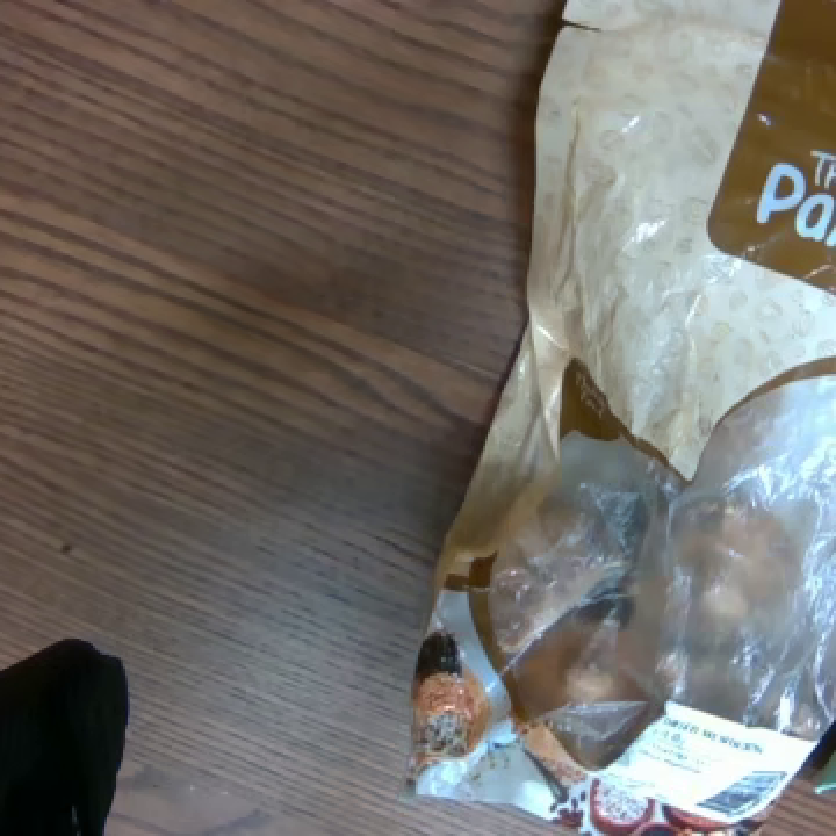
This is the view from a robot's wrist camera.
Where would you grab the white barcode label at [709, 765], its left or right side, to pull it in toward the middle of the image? Left
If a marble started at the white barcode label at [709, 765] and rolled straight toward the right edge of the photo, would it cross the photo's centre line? No
